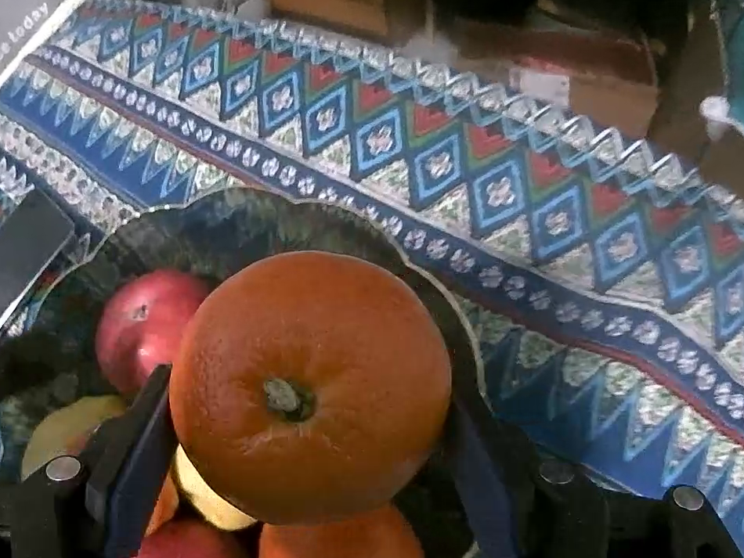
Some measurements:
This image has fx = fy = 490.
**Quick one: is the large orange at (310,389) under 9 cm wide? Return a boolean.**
True

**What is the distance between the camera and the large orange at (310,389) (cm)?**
8.3 cm.

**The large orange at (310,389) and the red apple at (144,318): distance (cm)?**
13.9 cm.

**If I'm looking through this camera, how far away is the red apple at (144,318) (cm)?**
20.2 cm.

